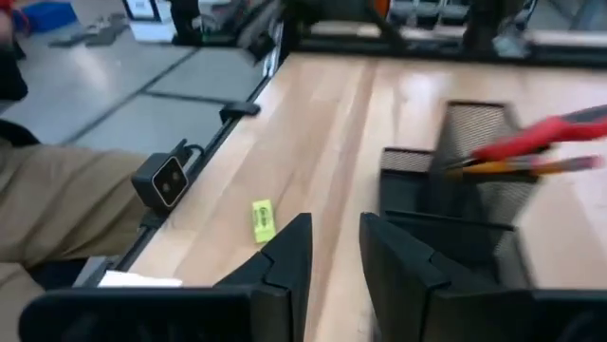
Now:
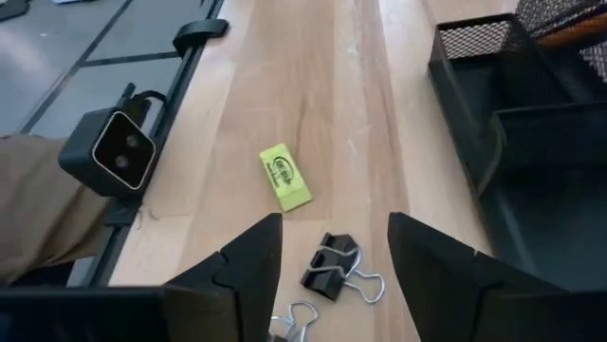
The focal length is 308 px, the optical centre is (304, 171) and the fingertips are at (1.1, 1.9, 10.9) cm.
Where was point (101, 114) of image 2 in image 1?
[163, 156]
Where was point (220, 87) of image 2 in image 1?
[241, 151]
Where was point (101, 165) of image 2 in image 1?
[154, 187]
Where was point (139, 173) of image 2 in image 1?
[174, 196]
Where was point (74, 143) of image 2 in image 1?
[143, 170]
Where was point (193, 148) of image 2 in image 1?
[211, 187]
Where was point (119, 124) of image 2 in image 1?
[171, 164]
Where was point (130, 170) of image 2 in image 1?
[169, 193]
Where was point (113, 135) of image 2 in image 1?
[166, 170]
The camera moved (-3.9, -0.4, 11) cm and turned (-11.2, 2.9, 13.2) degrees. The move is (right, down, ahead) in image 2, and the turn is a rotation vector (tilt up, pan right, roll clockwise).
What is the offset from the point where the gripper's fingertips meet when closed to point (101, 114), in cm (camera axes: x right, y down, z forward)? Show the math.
In image 1: (163, 156)
Lens distortion: small
With the camera's turn undone = (163, 156) rotated by (11.2, -2.9, -13.2) degrees = (134, 130)
Parallax in x = 134 - 101 = 33 px
Pixels from centre = 134 - 304 = -170 px
Depth = (focal length * move right - pixels from centre * move ahead) / parallax = (308 * (-3.9) - (-170) * 11) / 33 = (-1201.2 - (-1870)) / 33 = 668.8 / 33 = 20.3 cm
Right of the camera: about -13.6 cm
Down from the camera: about -3.8 cm
From the fingertips = (right, down, depth) - fingertips = (-13.6, -3.8, 20.3) - (1.1, 1.9, 10.9) = (-14.7, -5.7, 9.4) cm
Would the fingertips close on that exact spot? no
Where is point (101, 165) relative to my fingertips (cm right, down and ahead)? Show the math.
In image 1: (154, 187)
Lens distortion: small
With the camera's turn undone = (154, 187) rotated by (11.2, -2.9, -13.2) degrees = (136, 163)
Parallax in x = 136 - 101 = 35 px
Pixels from centre = 136 - 304 = -168 px
Depth = (focal length * move right - pixels from centre * move ahead) / parallax = (308 * (-3.9) - (-168) * 11) / 35 = (-1201.2 - (-1848)) / 35 = 646.8 / 35 = 18.5 cm
Right of the camera = (x - centre x) * depth / focal length = (101 - 304) * 18.5 / 308 = -12.2 cm
Down from the camera = (y - centre y) * depth / focal length = (165 - 171) * 18.5 / 308 = -0.4 cm
From the fingertips = (right, down, depth) - fingertips = (-12.2, -0.4, 18.5) - (1.1, 1.9, 10.9) = (-13.3, -2.3, 7.6) cm
Would the fingertips close on that exact spot? no
